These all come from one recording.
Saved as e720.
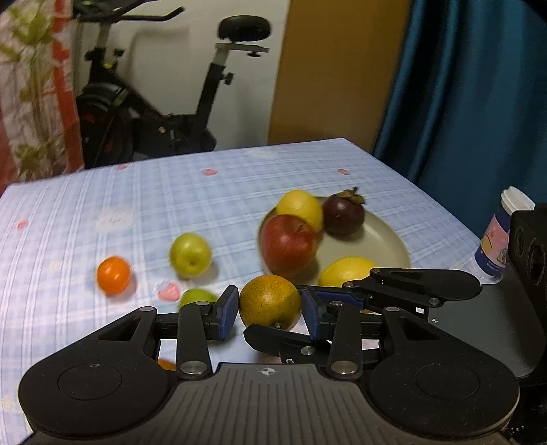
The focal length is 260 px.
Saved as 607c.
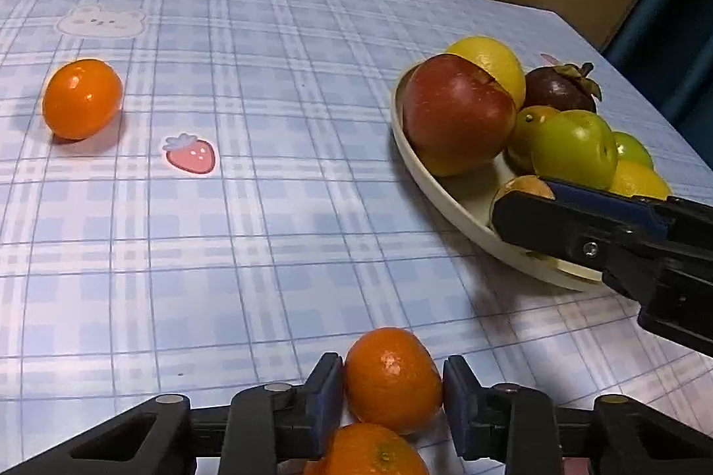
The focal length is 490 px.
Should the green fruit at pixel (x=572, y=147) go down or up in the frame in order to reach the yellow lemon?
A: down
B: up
B
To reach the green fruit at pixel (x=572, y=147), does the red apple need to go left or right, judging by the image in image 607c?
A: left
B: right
B
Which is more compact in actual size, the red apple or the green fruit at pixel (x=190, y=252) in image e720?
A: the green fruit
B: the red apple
A
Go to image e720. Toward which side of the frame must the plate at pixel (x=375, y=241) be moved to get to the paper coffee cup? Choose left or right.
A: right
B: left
A
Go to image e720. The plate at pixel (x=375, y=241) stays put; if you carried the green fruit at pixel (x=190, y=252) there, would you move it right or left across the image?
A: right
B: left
A
